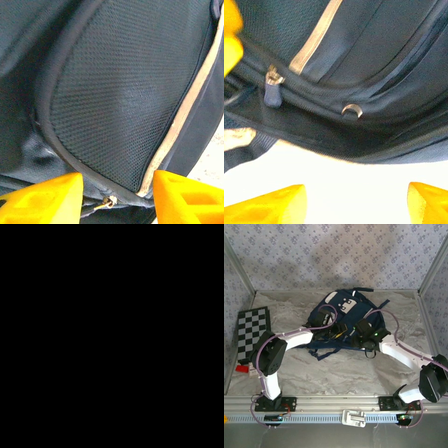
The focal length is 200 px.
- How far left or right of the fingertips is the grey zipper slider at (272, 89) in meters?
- Approximately 0.063 m left.
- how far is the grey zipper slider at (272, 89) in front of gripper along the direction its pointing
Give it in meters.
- Around 0.072 m forward.
